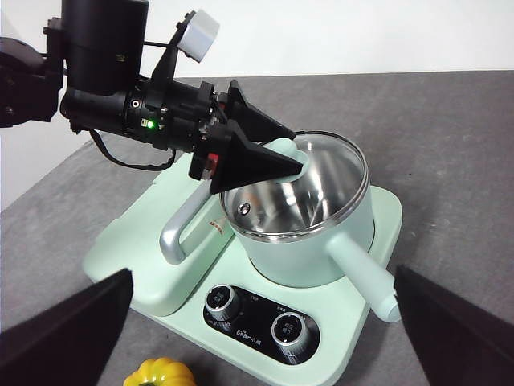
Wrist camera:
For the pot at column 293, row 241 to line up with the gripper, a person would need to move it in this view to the left.
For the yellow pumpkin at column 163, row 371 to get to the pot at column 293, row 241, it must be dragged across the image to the right.
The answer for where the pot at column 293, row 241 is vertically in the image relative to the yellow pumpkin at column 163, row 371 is up.
